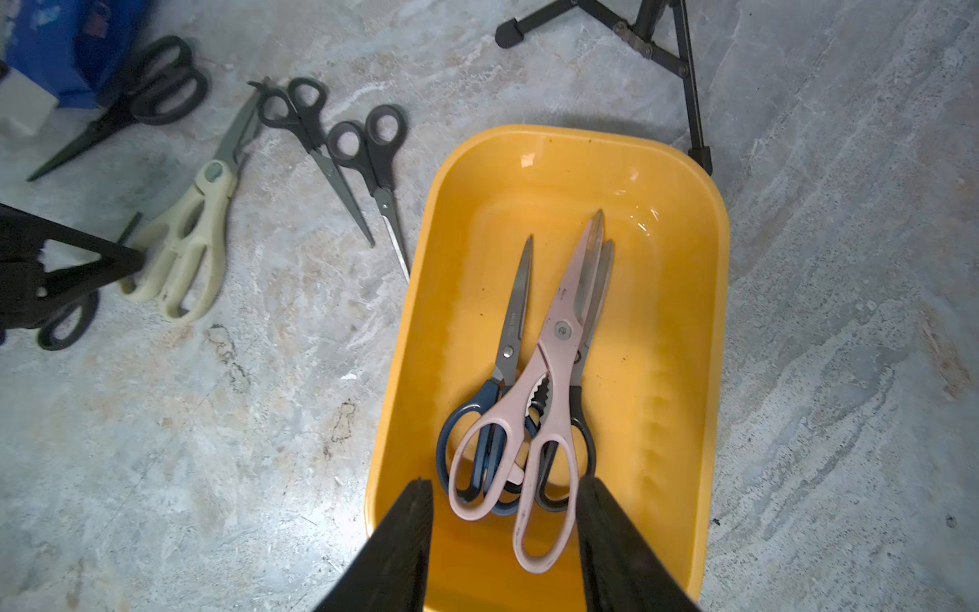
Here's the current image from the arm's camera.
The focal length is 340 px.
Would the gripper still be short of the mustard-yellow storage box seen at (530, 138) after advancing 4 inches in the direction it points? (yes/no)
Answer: Yes
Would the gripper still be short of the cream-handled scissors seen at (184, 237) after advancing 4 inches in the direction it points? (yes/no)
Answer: Yes
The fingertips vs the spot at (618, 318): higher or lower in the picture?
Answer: Lower
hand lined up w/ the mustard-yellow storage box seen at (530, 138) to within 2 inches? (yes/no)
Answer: No
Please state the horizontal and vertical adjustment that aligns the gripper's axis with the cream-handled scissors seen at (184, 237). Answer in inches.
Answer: left: 9.8, up: 0.4
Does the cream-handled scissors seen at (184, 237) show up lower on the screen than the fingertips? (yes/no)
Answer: No
